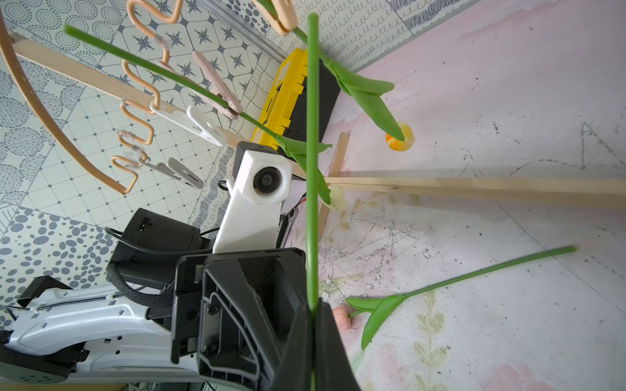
I'd like the distance from the camera to point (314, 54).

approximately 3 inches

Estimate the real-world distance between point (384, 198) and point (454, 217).

approximately 5 inches

distance from camera to point (384, 198)?

approximately 16 inches

